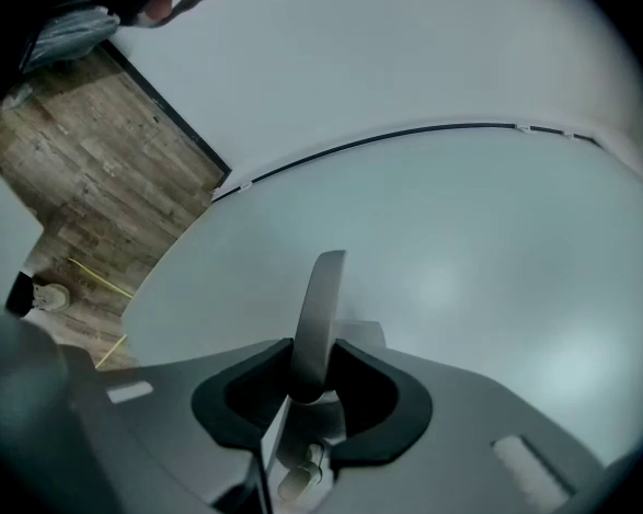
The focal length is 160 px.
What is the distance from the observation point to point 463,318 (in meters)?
0.222

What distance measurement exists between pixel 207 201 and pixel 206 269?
1.844 feet

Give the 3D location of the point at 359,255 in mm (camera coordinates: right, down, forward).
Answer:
(84, -3, 359)

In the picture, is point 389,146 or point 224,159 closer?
point 389,146

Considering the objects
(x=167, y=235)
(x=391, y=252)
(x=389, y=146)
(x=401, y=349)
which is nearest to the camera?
(x=401, y=349)

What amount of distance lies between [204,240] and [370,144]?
0.816m

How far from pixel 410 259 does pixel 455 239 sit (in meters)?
0.105

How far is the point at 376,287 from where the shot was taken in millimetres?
308

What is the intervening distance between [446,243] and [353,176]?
0.336m

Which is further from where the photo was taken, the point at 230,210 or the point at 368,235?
the point at 230,210

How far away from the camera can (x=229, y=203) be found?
2.534 ft

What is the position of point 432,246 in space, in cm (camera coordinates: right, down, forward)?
(22.2, -2.3, 29.9)

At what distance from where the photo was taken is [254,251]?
516 millimetres

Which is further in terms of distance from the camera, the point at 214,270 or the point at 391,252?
the point at 214,270

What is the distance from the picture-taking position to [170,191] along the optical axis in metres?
0.648

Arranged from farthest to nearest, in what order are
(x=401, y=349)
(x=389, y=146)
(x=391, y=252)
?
(x=389, y=146), (x=391, y=252), (x=401, y=349)

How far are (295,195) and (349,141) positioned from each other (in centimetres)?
29.5

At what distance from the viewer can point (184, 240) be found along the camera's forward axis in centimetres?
74.9

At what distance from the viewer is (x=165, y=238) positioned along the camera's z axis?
2.245ft

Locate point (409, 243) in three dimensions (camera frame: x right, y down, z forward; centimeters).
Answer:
(18.3, -2.8, 32.4)

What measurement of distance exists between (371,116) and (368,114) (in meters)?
0.014

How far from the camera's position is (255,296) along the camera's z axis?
42.8cm

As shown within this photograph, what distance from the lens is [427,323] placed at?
0.239 meters
